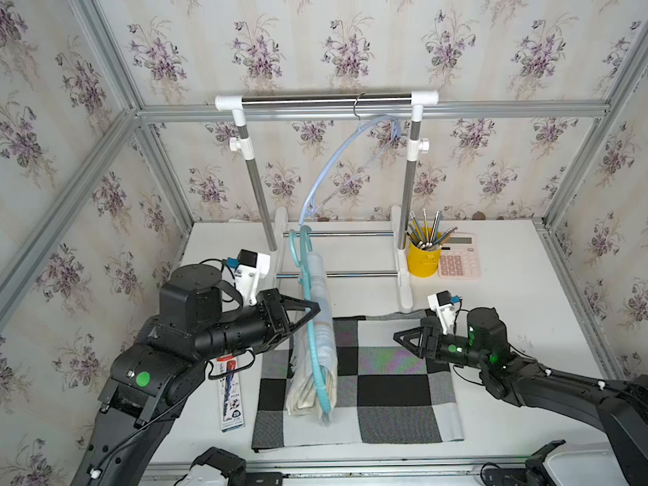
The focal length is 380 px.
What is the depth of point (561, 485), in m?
0.621
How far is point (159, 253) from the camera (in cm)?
110.6
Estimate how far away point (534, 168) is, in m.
1.139
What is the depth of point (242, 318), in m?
0.504
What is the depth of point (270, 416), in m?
0.838
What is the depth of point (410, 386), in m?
0.880
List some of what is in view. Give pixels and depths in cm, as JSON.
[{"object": "yellow pencil cup", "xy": [420, 263], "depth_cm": 103.7}, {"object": "pencils in cup", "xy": [424, 237], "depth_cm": 106.5}]
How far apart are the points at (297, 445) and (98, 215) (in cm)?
67.0
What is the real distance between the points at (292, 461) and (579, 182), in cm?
108.2
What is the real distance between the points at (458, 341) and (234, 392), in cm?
51.1
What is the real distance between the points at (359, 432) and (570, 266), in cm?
82.8
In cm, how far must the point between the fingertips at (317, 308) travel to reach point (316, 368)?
9.1
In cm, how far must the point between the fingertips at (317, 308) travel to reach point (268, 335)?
10.4
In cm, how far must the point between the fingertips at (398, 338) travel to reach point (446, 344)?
11.5
